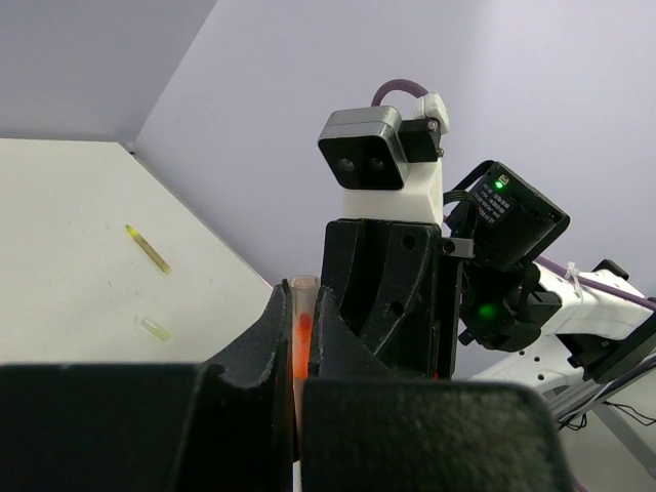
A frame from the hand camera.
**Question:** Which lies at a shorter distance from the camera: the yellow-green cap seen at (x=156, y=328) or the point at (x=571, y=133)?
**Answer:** the yellow-green cap seen at (x=156, y=328)

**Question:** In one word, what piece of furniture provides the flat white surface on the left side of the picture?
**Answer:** Table

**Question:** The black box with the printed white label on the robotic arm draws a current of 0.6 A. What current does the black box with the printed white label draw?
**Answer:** It draws 0.6 A.

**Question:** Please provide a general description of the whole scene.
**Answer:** Dark gripper jaws in the foreground hold a slender, translucent object with an orange section inside. A white and black robotic arm extends in from the right, and a white surface on the left holds a slim yellow-olive object and a small, translucent yellow-green piece. Plain pale walls form the background.

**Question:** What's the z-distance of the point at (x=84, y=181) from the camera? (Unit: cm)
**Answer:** 65.8cm

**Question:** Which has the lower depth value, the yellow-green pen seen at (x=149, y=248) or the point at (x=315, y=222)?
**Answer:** the yellow-green pen seen at (x=149, y=248)

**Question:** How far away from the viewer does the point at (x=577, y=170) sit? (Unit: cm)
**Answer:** 68.0cm

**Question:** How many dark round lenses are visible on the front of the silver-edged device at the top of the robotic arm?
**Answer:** There are two dark round lenses visible.

